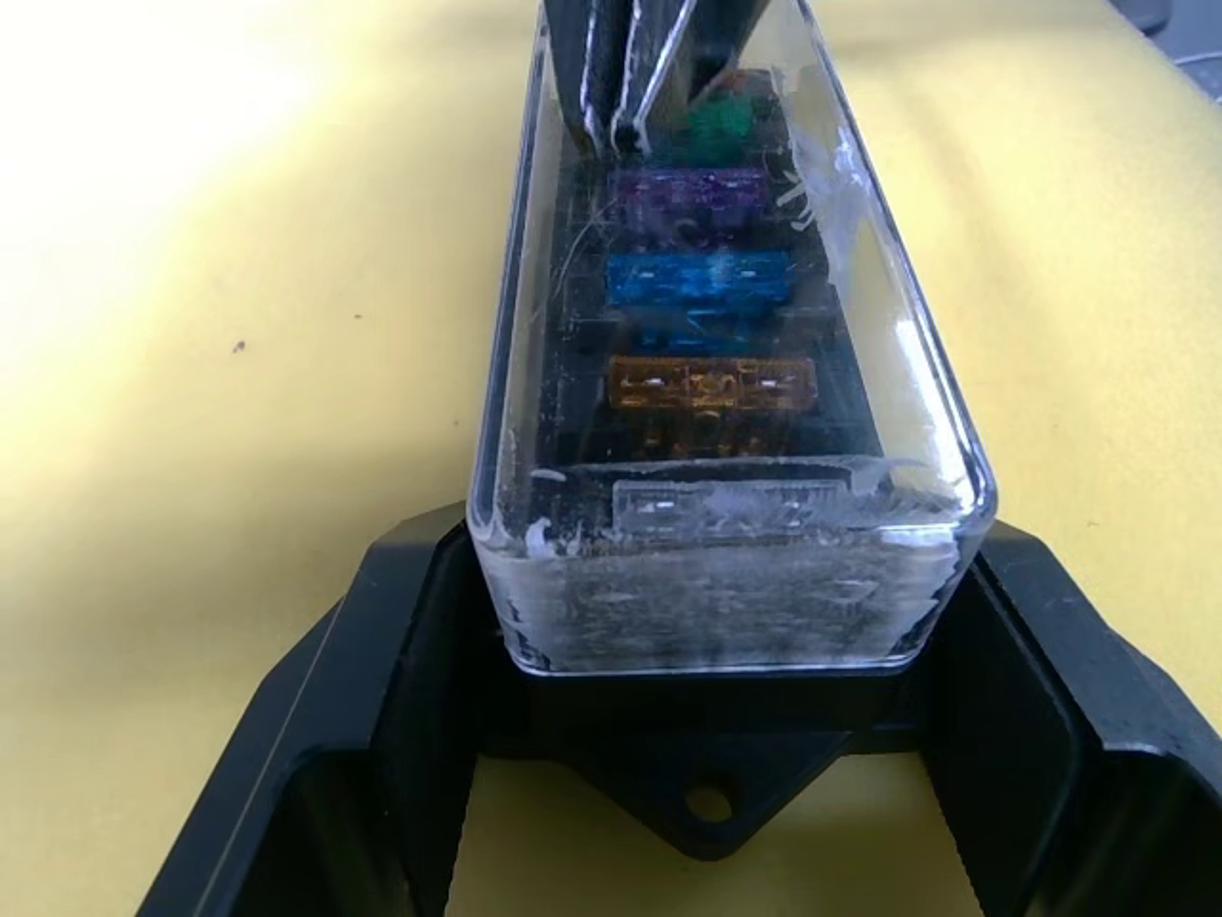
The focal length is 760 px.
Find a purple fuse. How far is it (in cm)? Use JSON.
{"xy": [659, 199], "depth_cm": 8.7}
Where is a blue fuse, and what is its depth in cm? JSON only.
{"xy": [749, 277], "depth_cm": 7.9}
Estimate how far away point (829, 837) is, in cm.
8.5
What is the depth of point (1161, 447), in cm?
11.4
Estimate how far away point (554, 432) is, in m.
0.07
